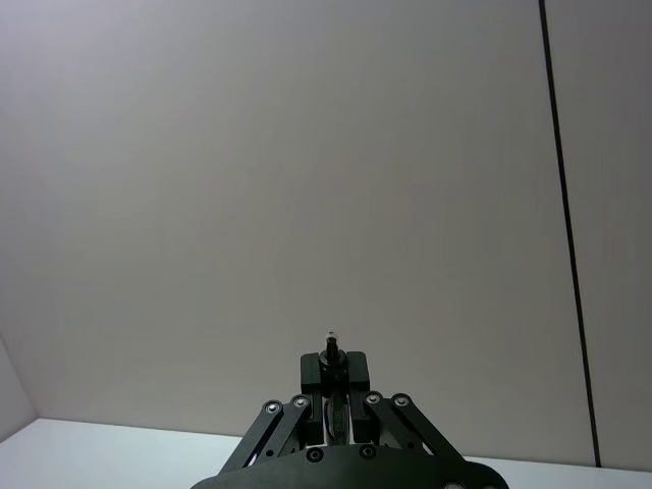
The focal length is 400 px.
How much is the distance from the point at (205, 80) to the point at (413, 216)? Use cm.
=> 28.1 centimetres
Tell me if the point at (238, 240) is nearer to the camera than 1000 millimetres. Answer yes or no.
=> yes
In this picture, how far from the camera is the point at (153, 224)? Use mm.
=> 555 millimetres
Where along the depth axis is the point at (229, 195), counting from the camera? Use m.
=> 0.496 metres
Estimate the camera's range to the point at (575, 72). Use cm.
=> 33.0 centimetres
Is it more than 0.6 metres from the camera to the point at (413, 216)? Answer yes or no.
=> no
